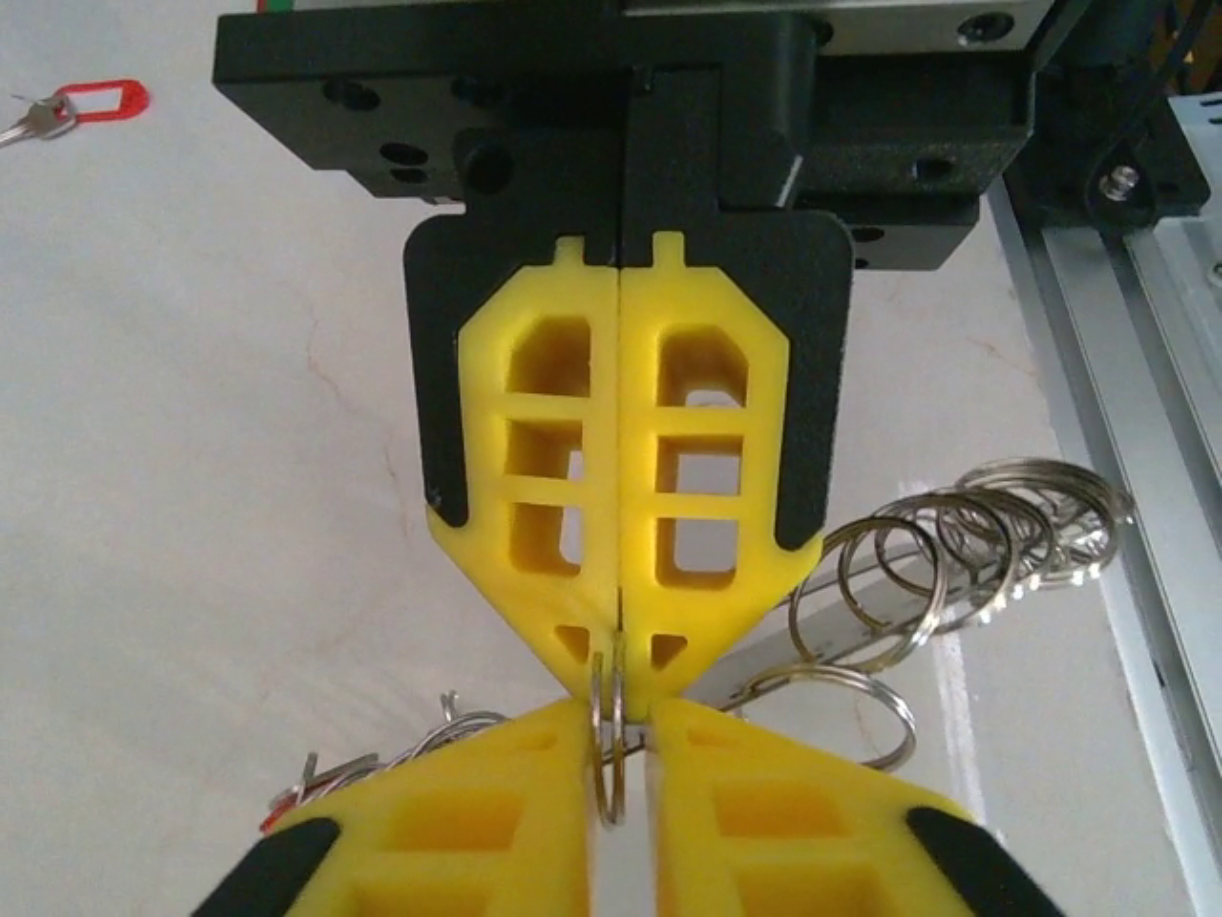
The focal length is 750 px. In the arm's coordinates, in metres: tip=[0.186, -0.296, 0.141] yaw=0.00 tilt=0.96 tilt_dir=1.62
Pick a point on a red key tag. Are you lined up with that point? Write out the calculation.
Red key tag: at (134, 96)
Going straight down, the gripper lands at: (658, 814)
Offset right in the picture ≈ -0.243 m
Offset up in the picture ≈ 0.317 m
Picture right, in the arm's axes = (cos(yaw), sin(yaw)) = (cos(0.00), sin(0.00)) = (1.000, 0.000)
Picture up, in the arm's axes = (-sin(yaw), cos(yaw)) = (0.000, 1.000)
Move = offset right * picture right + offset up * picture up = -0.243 * (1.000, 0.000) + 0.317 * (0.000, 1.000) = (-0.243, 0.317) m
Target = tip + move = (0.186, -0.296) + (-0.243, 0.317) = (-0.057, 0.021) m
Distance to move = sqrt((-0.243)^2 + 0.317^2) = 0.399 m
Lined up (within 0.02 m)? 0.399 >= 0.02, so no
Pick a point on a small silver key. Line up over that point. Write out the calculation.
Small silver key: at (52, 115)
Going straight down, the gripper lands at: (658, 814)
Offset right in the picture ≈ -0.279 m
Offset up in the picture ≈ 0.305 m
Picture right, in the arm's axes = (cos(yaw), sin(yaw)) = (cos(0.00), sin(0.00)) = (1.000, 0.000)
Picture up, in the arm's axes = (-sin(yaw), cos(yaw)) = (0.000, 1.000)
Move = offset right * picture right + offset up * picture up = -0.279 * (1.000, 0.000) + 0.305 * (0.000, 1.000) = (-0.279, 0.305) m
Target = tip + move = (0.186, -0.296) + (-0.279, 0.305) = (-0.093, 0.009) m
Distance to move = sqrt((-0.279)^2 + 0.305^2) = 0.413 m
Lined up before the move (within 0.02 m)? 0.413 >= 0.02, so no
